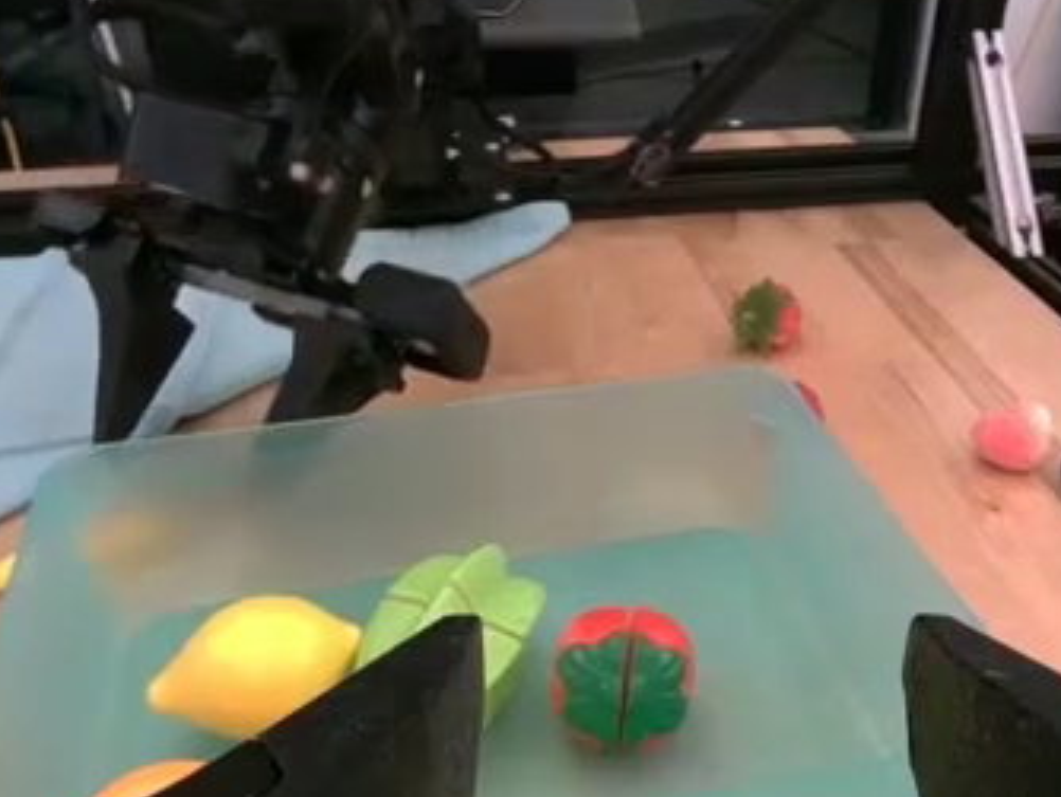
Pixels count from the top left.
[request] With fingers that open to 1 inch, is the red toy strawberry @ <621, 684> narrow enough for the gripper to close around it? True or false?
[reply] False.
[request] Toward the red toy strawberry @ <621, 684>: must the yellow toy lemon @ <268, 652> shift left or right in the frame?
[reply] Right.
